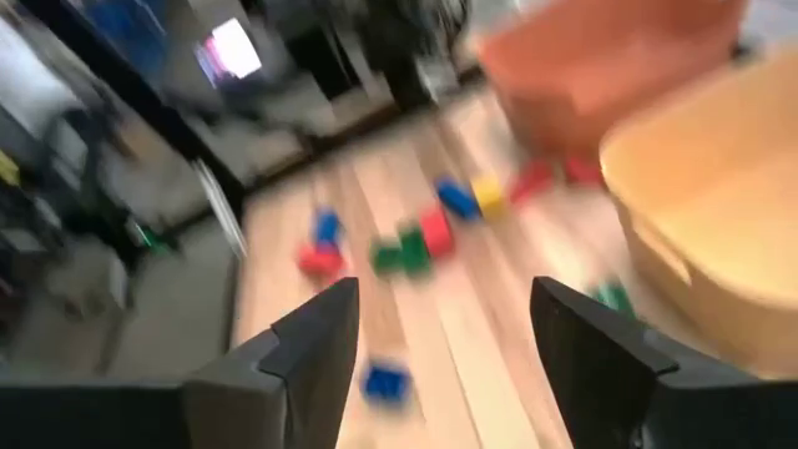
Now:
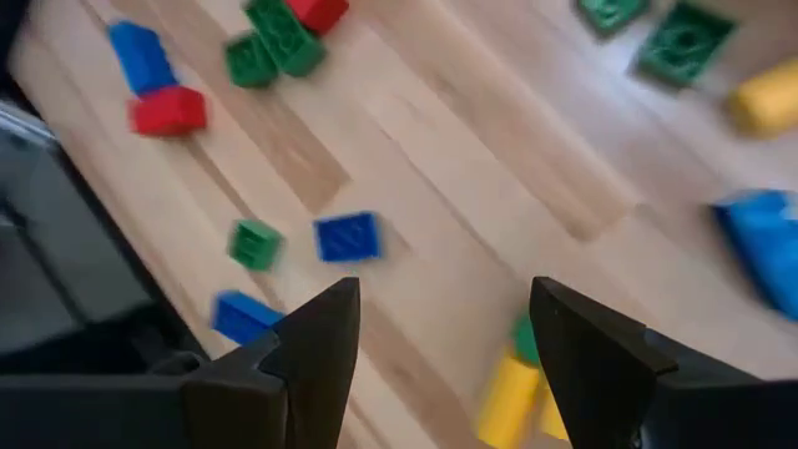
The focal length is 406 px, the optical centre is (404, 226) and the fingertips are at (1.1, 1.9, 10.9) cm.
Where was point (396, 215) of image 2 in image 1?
[424, 389]
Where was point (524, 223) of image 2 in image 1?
[510, 429]
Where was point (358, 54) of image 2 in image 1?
[449, 280]
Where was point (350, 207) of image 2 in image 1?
[398, 367]
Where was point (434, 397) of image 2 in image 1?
out of view
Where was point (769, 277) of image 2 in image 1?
out of view
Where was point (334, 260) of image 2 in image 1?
[369, 397]
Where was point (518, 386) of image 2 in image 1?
out of view
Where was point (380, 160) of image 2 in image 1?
[433, 346]
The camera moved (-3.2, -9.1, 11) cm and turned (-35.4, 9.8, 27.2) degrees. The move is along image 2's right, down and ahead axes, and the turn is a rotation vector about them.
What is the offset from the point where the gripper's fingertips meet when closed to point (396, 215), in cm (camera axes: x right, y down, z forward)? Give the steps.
Same point in image 1: (424, 389)
Lens distortion: small
Corrected for the turn = (424, 389) rotated by (35.4, -9.8, -27.2) degrees = (366, 127)
Parallax in y = 127 - 215 = -88 px
Pixels from centre = 127 - 226 = -99 px
Depth = (focal length · move down - pixels from centre · move ahead) / parallax = (406 · (-9.1) - (-99) · 11) / (-88) = (-3694.6 - (-1089)) / (-88) = -2605.6 / (-88) = 29.6 cm
Right of the camera = (x - centre x) · depth / focal length = (396 - 404) · 29.6 / 406 = -0.6 cm
Down from the camera = (y - centre y) · depth / focal length = (215 - 226) · 29.6 / 406 = -0.8 cm
Offset = (right, down, depth) - fingertips = (-0.6, -0.8, 29.6) - (1.1, 1.9, 10.9) = (-1.7, -2.7, 18.7) cm
Would closing now pinch that exact spot? no
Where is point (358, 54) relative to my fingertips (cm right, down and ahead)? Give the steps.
Same point in image 1: (449, 280)
Lens distortion: small
Corrected for the turn = (449, 280) rotated by (35.4, -9.8, -27.2) degrees = (337, 9)
Parallax in y = 9 - 54 = -45 px
Pixels from centre = 9 - 226 = -217 px
Depth = (focal length · move down - pixels from centre · move ahead) / parallax = (406 · (-9.1) - (-217) · 11) / (-45) = (-3694.6 - (-2387)) / (-45) = -1307.6 / (-45) = 29.1 cm
Right of the camera = (x - centre x) · depth / focal length = (358 - 404) · 29.1 / 406 = -3.3 cm
Down from the camera = (y - centre y) · depth / focal length = (54 - 226) · 29.1 / 406 = -12.3 cm
Offset = (right, down, depth) - fingertips = (-3.3, -12.3, 29.1) - (1.1, 1.9, 10.9) = (-4.4, -14.2, 18.2) cm
Would closing now pinch that exact spot? no
